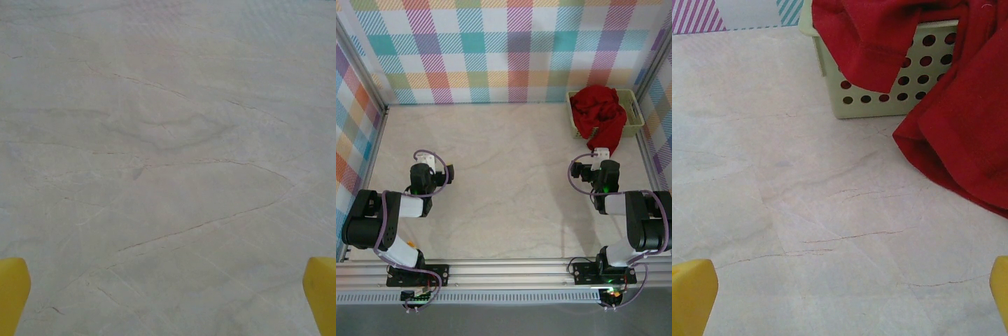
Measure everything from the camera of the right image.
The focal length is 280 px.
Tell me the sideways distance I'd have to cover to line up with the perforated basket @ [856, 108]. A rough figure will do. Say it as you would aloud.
Right four millimetres

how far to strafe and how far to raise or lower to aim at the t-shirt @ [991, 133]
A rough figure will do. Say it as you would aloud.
Right eighty-five millimetres / up nineteen millimetres

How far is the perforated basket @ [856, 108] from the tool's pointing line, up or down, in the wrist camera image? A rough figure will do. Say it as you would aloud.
Up fifteen millimetres

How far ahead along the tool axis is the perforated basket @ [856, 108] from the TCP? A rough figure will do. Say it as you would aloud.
One hundred sixty-four millimetres

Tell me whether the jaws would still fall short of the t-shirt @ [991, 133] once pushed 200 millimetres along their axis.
No

